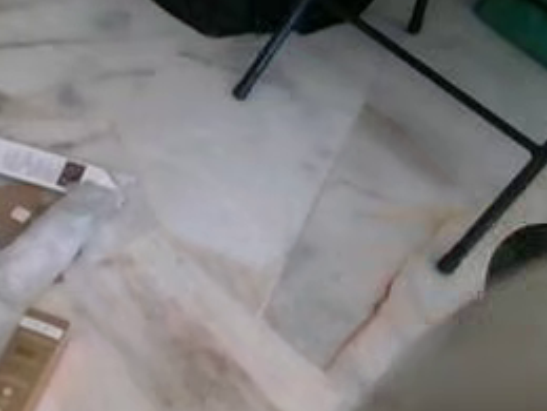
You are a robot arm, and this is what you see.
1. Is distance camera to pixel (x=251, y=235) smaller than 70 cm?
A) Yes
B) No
B
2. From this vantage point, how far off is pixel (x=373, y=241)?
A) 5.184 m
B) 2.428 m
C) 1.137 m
C
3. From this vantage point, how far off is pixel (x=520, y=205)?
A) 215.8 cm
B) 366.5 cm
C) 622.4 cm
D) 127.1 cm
D
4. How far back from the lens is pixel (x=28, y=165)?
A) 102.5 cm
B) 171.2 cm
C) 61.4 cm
A
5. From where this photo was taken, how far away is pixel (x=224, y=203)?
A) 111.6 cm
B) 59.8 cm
A
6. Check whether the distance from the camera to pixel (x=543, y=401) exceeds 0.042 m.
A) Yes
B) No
A
